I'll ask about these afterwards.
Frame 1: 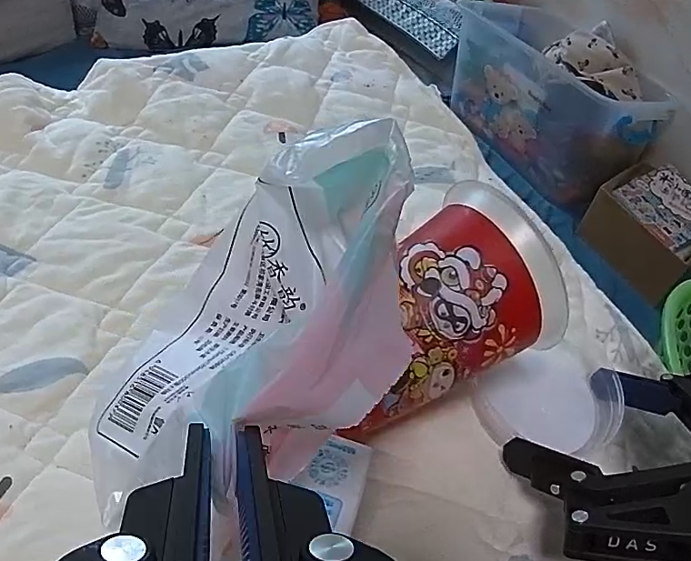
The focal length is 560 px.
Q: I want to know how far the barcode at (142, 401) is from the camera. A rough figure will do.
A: 130 mm.
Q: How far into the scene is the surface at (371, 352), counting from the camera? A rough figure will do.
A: 141 mm.
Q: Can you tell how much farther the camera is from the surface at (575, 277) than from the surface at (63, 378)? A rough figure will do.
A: 140 mm.
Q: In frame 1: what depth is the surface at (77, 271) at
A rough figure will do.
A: 289 mm.
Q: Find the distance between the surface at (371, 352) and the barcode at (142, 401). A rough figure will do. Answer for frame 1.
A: 59 mm.
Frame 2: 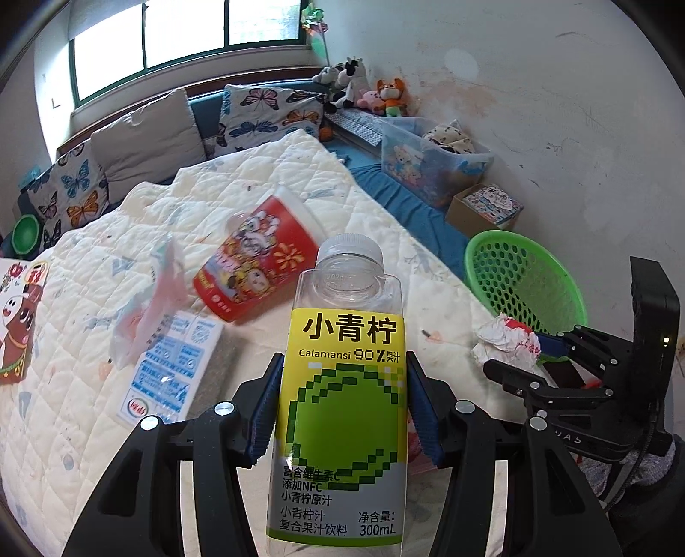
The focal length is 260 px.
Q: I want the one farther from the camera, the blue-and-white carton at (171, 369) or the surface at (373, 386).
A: The blue-and-white carton at (171, 369).
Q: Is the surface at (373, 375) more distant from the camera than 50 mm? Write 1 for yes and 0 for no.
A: 1
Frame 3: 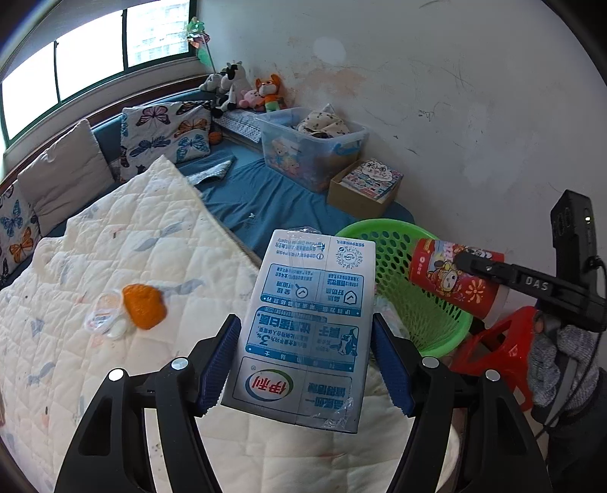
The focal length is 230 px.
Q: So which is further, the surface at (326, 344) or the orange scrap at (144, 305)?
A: The orange scrap at (144, 305).
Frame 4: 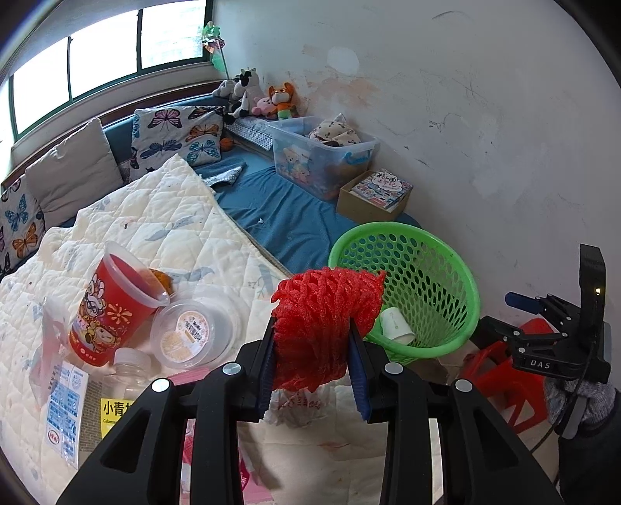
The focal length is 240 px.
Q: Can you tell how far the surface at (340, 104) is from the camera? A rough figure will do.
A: 942 mm.
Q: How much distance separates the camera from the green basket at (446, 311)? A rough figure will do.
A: 405 mm.
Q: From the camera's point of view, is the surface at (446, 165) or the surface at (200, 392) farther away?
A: The surface at (446, 165).
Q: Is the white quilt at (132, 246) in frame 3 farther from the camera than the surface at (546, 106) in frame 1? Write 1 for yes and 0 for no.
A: 0
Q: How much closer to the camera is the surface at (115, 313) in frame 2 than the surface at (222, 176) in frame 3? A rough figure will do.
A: 735 mm.
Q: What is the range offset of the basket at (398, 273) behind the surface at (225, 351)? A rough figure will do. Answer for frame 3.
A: 401 mm.
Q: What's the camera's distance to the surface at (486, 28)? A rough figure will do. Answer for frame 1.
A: 1003 mm.
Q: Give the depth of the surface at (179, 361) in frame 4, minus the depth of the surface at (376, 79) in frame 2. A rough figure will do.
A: -968 mm.
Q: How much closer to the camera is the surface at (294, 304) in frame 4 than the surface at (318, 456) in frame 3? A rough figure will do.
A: 37 mm.
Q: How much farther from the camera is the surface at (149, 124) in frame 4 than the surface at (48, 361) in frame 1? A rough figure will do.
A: 718 mm.
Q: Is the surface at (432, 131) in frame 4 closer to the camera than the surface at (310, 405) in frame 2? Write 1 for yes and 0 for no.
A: 0
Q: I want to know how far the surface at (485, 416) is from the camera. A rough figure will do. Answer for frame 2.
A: 70 mm.
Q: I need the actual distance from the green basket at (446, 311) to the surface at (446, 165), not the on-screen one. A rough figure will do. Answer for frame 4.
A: 619 mm.
